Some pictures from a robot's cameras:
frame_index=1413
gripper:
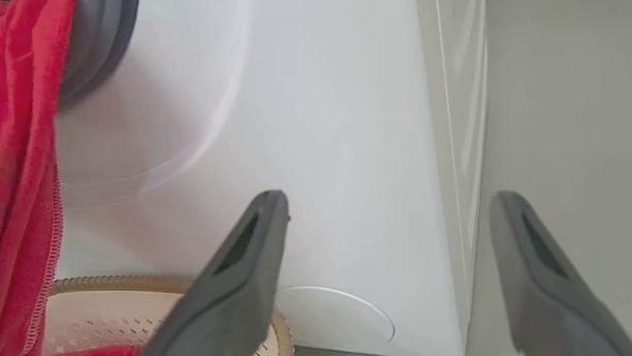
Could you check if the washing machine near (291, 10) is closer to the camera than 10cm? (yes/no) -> no
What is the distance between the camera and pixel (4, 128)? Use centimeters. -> 30.6
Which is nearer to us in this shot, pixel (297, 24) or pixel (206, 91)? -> pixel (297, 24)
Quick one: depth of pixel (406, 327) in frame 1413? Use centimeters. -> 42.0
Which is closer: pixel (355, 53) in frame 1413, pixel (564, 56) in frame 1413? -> pixel (355, 53) in frame 1413
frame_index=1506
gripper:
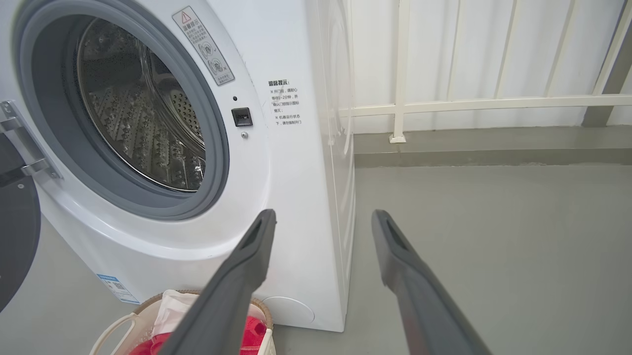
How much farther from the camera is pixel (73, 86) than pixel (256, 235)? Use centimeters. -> 29.4
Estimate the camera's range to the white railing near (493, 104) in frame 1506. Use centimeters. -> 103.0
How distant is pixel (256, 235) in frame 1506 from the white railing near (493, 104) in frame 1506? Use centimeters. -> 129.5
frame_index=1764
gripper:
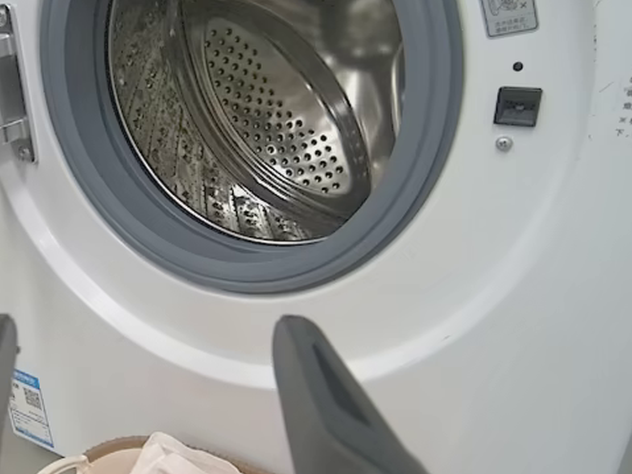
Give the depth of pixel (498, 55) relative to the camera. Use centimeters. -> 41.3
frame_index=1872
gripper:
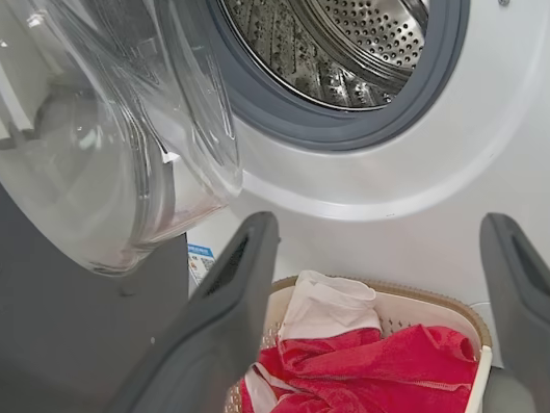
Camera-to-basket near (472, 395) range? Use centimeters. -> 41.1
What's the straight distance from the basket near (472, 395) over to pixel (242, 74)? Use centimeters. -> 41.8
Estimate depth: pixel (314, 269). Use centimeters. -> 65.2
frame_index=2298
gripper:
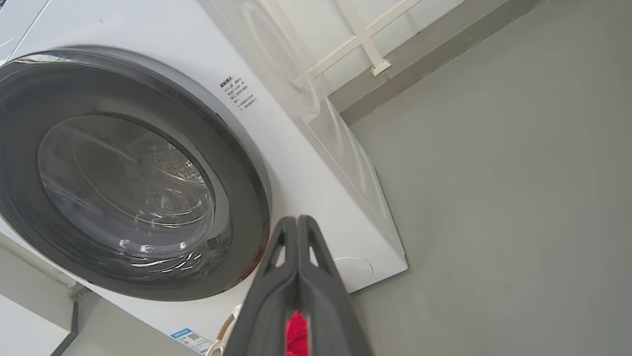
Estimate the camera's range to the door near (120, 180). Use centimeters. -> 55.2
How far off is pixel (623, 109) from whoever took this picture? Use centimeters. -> 63.0
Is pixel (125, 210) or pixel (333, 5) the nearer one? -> pixel (125, 210)
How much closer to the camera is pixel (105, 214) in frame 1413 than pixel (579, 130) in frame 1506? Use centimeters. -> 61.5
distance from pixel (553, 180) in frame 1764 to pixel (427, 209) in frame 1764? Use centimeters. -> 7.3
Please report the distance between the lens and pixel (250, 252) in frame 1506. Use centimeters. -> 8.4
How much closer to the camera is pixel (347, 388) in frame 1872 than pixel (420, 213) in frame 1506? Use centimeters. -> 30.0
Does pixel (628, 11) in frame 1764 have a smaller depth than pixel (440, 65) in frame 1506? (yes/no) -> yes
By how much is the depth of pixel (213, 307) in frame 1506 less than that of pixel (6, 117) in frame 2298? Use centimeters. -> 34.6
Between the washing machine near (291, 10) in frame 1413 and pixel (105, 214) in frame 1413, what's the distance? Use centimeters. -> 25.2
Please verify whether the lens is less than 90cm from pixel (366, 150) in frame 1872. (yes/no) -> yes
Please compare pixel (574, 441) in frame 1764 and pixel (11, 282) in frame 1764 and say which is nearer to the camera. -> pixel (574, 441) in frame 1764
